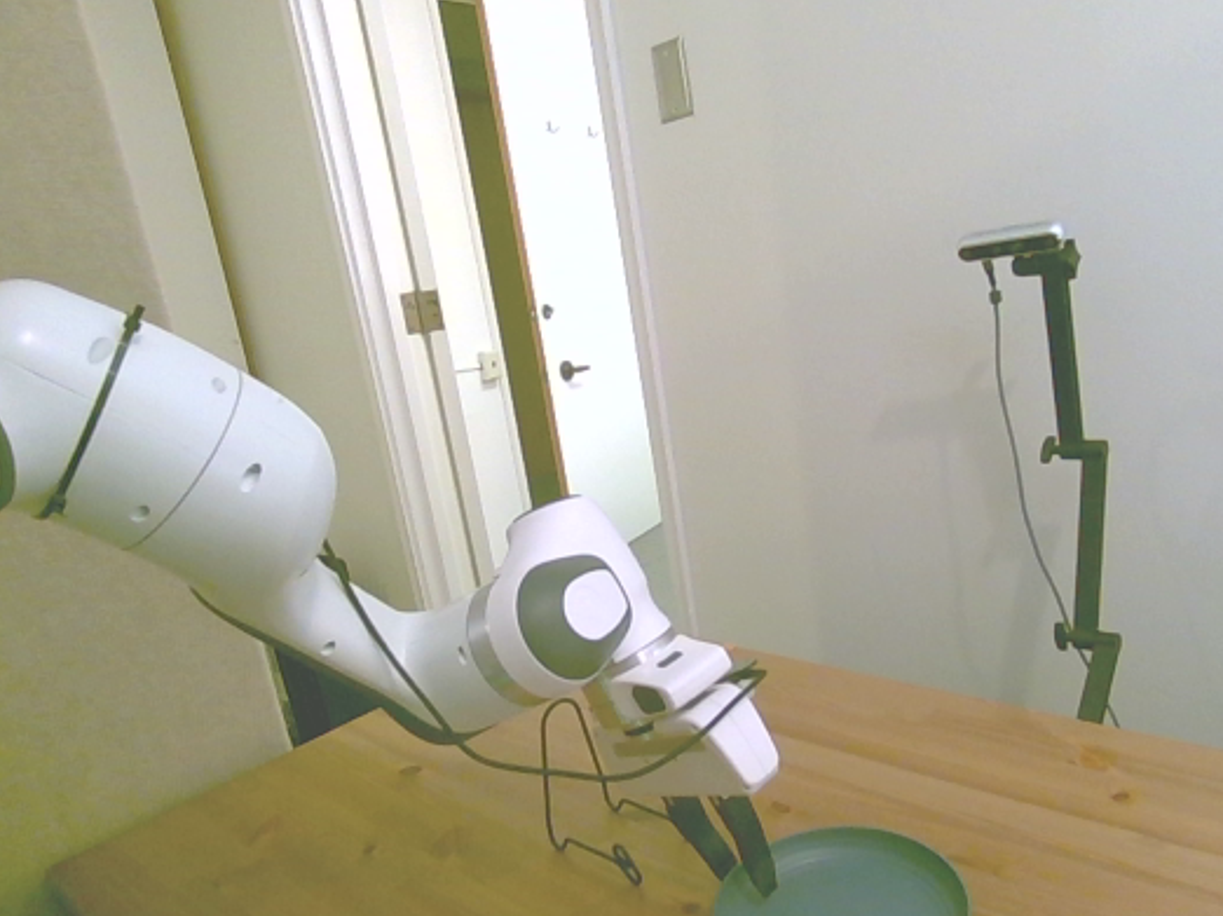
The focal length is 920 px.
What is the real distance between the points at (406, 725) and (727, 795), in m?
0.241
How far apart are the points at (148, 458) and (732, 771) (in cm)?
41.8
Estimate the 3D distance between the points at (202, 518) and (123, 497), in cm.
3.4
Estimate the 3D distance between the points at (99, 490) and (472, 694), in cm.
27.1
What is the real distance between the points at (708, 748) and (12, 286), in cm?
48.8
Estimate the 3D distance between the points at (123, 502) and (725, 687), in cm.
39.9
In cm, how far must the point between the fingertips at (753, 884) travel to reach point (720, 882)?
3.0
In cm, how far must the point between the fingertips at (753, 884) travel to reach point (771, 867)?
3.8
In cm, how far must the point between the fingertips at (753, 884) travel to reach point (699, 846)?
5.3
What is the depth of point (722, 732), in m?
0.654
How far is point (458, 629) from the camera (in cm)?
63.1
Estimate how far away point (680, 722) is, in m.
0.668
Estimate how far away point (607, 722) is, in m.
0.711
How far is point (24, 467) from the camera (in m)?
0.404
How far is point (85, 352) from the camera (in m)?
0.415
